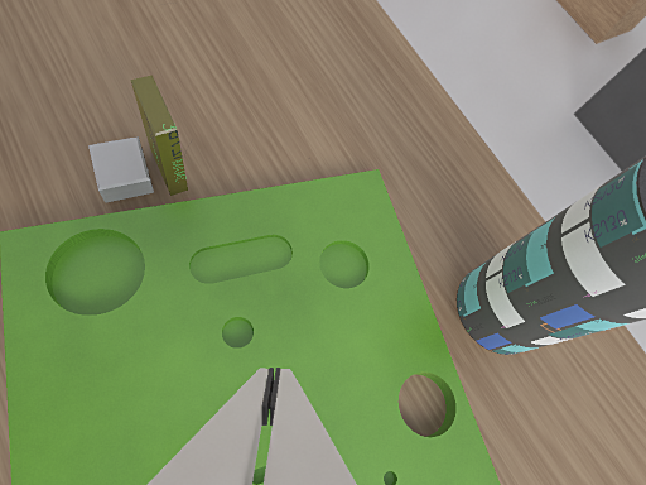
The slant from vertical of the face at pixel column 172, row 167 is 0°.
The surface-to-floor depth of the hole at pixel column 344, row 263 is 0.5 centimeters.
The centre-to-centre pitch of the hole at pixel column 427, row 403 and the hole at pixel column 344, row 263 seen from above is 8.3 centimeters.
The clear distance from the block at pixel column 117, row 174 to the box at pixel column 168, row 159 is 0.4 centimeters.
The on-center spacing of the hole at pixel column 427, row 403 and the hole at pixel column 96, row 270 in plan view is 17.7 centimeters.
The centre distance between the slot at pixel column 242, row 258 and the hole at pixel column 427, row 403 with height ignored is 12.0 centimeters.
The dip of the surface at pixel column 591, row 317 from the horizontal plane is 90°.
